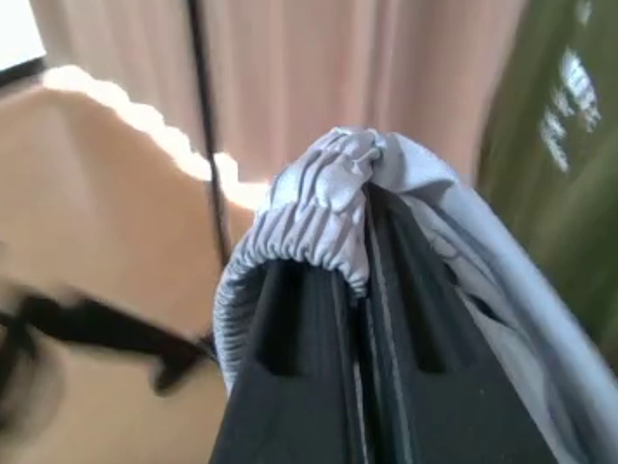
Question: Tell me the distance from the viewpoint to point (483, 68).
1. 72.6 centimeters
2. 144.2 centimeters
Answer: 1.

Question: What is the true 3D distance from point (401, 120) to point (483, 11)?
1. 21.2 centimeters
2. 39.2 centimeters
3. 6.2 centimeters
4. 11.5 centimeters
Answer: 1.

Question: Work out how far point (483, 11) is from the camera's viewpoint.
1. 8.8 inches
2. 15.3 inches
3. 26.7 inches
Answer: 3.

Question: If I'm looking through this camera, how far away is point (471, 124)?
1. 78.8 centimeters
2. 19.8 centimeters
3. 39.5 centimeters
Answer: 1.

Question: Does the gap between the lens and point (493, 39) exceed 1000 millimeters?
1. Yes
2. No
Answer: 2.

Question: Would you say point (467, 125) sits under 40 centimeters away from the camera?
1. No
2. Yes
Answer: 1.

